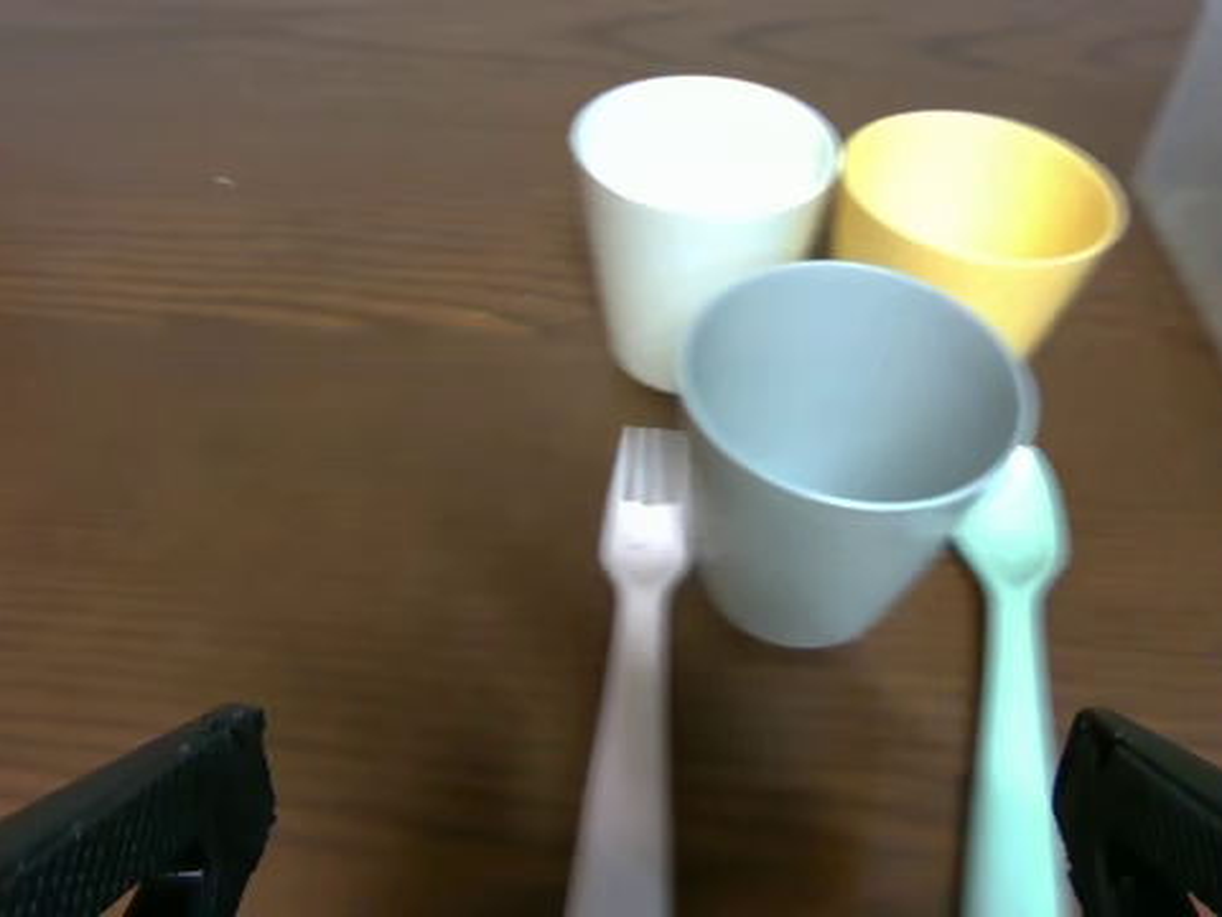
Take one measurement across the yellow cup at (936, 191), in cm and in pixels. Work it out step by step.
Actual size ≈ 7.6 cm
Edges: (849, 145), (1088, 271)
Size in pixels = √((1088 - 849)² + (271 - 145)²) = 270 px
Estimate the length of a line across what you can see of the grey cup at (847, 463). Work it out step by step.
Actual size ≈ 7.3 cm
Edges: (689, 336), (945, 541)
Size in pixels = √((945 - 689)² + (541 - 336)²) = 328 px
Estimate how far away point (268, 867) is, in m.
0.191
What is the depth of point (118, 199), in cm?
35.4
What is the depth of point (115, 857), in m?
0.073
